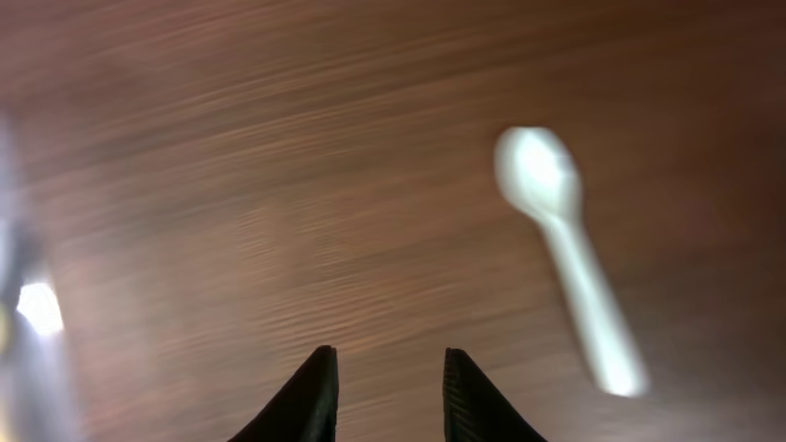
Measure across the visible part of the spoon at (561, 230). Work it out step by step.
Real size ~ 16.8 cm
Edge pixels: (514, 128), (637, 394)
Size in pixels = sqrt((637 - 514)**2 + (394 - 128)**2) = 293 px
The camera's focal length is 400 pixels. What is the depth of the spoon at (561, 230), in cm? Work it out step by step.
Distance from the camera = focal length * real size / size in pixels = 400 * 16.8 / 293 = 22.9 cm
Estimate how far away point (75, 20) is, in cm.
24.3
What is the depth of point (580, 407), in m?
0.227
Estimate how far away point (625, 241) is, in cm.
23.5
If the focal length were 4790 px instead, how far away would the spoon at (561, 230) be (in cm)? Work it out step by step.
Distance from the camera = focal length * real size / size in pixels = 4790 * 16.8 / 293 = 274.6 cm
